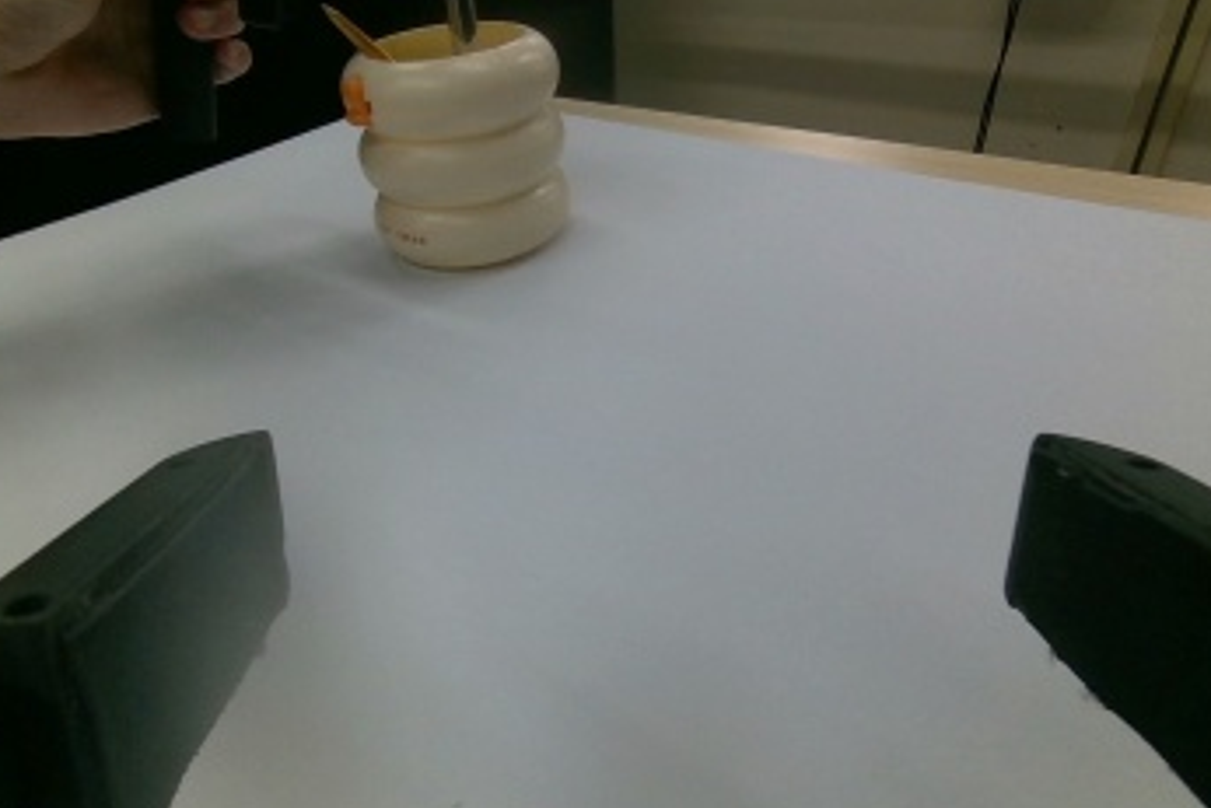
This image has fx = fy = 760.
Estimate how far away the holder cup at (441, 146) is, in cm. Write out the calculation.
Physical span ≈ 9.4 cm
Edges: (363, 153), (562, 137)
Apparent span = √((562 − 363)² + (153 − 137)²) = 200 px
Depth = focal length × physical span ÷ apparent span = 760 × 9.4 ÷ 200 = 35.7 cm
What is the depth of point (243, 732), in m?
0.188
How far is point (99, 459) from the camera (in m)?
0.286
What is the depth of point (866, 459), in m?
0.243
